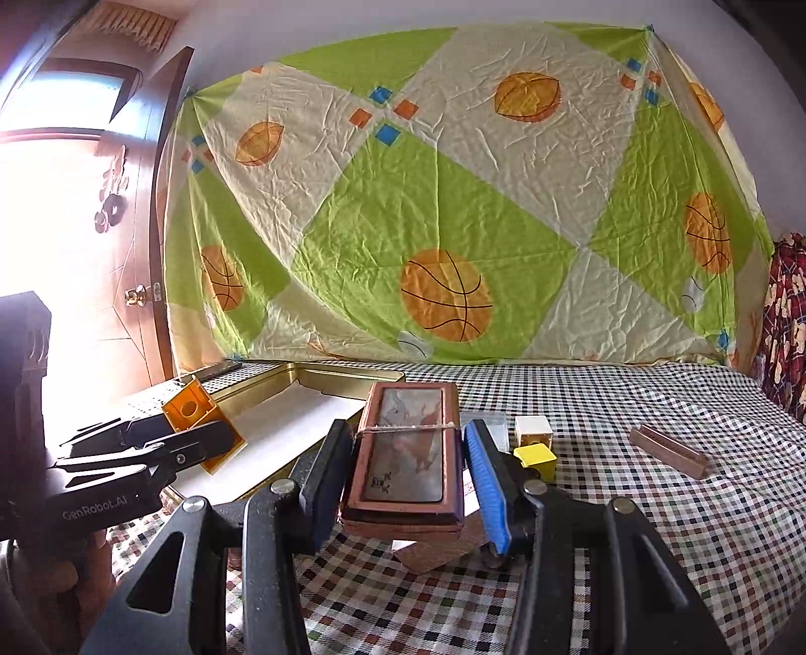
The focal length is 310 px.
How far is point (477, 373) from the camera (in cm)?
51.2
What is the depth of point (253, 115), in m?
0.510
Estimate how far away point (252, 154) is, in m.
0.531
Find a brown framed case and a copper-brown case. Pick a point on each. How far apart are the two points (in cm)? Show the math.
Brown framed case: pixel (404, 487), depth ≈ 9.8 cm
Copper-brown case: pixel (382, 519), depth ≈ 9.0 cm
Gap in the image plane ≈ 1.1 cm
Depth gap = 9.8 - 9.0 = 0.8 cm
Distance = √(gap in the image plane² + depth gap²) = √(1.1² + 0.8²) = 1.4 cm
